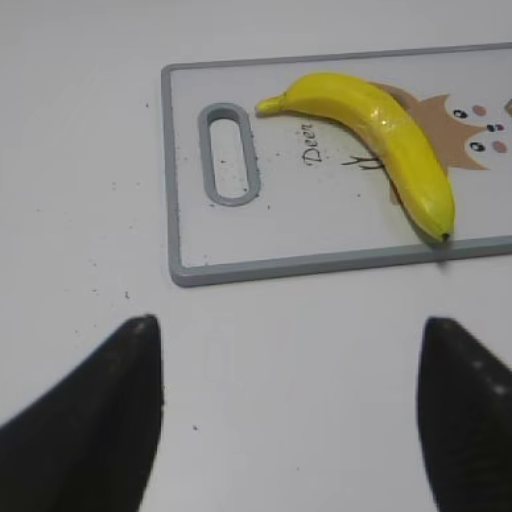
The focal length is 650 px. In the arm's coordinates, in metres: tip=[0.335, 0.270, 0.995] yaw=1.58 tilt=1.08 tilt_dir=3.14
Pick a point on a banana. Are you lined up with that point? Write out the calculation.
Banana: pixel (345, 99)
Spot straight below the gripper: below the image
Offset right in the image ≈ 0.050 m
Offset up in the image ≈ 0.311 m
Image right, in the arm's axes = (cos(yaw), sin(yaw)) = (cos(1.58), sin(1.58)) = (-0.009, 1.000)
Image up, in the arm's axes = (-sin(yaw), cos(yaw)) = (-1.000, -0.009)
Move = offset right × image right + offset up × image up = 0.050 × (-0.009, 1.000) + 0.311 × (-1.000, -0.009) = (-0.311, 0.047) m
New position = tip + move = (0.335, 0.270) + (-0.311, 0.047) = (0.024, 0.317) m
Length of the move = √((-0.311)² + 0.047²) = 0.315 m
Lined up (within 0.02 m)? 0.315 ≥ 0.02, so no
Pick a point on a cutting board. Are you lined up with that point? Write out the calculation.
Cutting board: pixel (280, 195)
Spot straight below the gripper: below the image
Offset right in the image ≈ 0.003 m
Offset up in the image ≈ 0.237 m
Image right, in the arm's axes = (cos(yaw), sin(yaw)) = (cos(1.58), sin(1.58)) = (-0.009, 1.000)
Image up, in the arm's axes = (-sin(yaw), cos(yaw)) = (-1.000, -0.009)
Move = offset right × image right + offset up × image up = 0.003 × (-0.009, 1.000) + 0.237 × (-1.000, -0.009) = (-0.237, 0.001) m
New position = tip + move = (0.335, 0.270) + (-0.237, 0.001) = (0.098, 0.271) m
Length of the move = √((-0.237)² + 0.001²) = 0.237 m
Lined up (within 0.02 m)? 0.237 ≥ 0.02, so no
